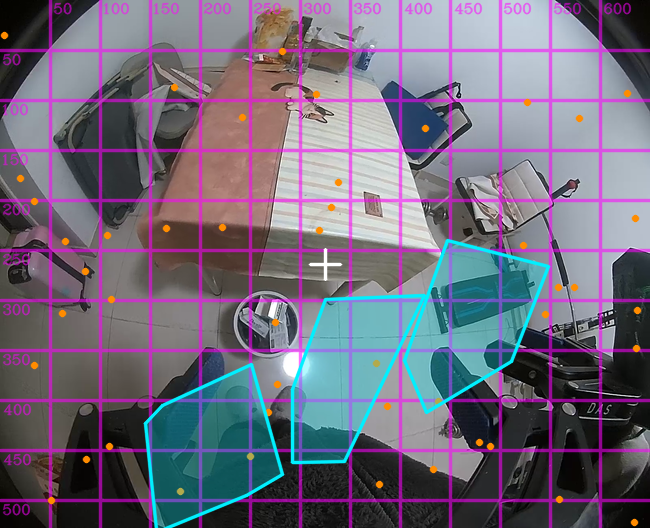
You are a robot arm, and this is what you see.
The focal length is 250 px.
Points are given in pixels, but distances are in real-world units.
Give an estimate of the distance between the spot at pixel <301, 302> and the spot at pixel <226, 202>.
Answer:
Approximately 0.765 m
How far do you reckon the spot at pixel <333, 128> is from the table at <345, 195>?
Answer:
Approximately 0.283 m
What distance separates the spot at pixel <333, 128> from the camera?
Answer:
Approximately 0.672 m
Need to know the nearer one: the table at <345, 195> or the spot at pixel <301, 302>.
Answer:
The table at <345, 195>
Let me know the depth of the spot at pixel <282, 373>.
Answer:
Approximately 1.033 m
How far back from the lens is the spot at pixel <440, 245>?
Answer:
Approximately 1.649 m
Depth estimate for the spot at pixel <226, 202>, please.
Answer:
Approximately 0.476 m
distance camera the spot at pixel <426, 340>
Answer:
Approximately 1.319 m
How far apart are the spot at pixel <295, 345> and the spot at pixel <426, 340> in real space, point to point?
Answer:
Approximately 0.751 m
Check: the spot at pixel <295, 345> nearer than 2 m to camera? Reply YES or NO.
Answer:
YES
